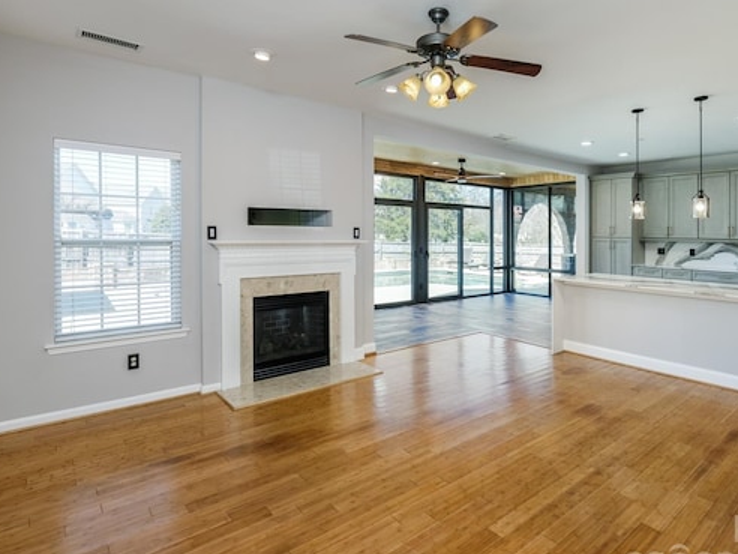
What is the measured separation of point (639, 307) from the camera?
4.64 m

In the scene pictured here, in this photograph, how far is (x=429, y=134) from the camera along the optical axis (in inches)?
227

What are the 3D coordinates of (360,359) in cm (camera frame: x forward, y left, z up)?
(522, 8, -93)

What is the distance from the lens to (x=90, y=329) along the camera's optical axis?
382 centimetres

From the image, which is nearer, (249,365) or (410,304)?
(249,365)

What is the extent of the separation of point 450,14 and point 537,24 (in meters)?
0.60

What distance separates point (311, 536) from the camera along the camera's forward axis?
2179mm

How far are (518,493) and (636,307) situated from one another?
3.14 m

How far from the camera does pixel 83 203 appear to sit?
3.77 meters

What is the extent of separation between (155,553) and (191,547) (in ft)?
0.48

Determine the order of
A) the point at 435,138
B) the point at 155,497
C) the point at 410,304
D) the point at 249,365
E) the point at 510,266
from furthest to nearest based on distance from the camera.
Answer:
the point at 510,266, the point at 410,304, the point at 435,138, the point at 249,365, the point at 155,497

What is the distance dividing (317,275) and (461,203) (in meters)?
5.84

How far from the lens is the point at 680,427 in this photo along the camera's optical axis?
10.4ft

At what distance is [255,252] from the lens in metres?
4.44

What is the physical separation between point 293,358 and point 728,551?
12.4ft

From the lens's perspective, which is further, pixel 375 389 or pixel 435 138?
pixel 435 138

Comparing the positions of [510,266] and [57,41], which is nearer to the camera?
[57,41]

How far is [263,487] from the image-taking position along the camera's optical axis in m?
2.64

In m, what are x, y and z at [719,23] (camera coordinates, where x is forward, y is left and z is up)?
(2.80, -2.26, 1.64)

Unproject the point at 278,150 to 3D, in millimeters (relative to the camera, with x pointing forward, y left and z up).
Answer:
(4575, 862, 1218)

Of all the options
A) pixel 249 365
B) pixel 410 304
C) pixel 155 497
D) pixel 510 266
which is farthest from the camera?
pixel 510 266

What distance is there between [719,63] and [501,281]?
7.67 m

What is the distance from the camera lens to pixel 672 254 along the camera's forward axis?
25.5ft
